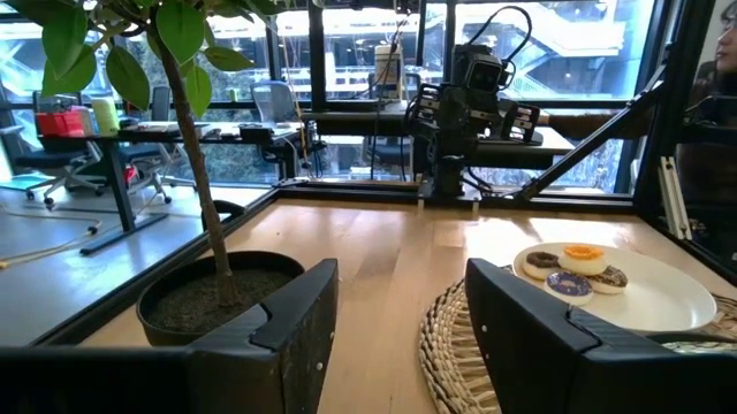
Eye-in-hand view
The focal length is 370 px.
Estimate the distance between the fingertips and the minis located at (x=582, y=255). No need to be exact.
Around 40cm
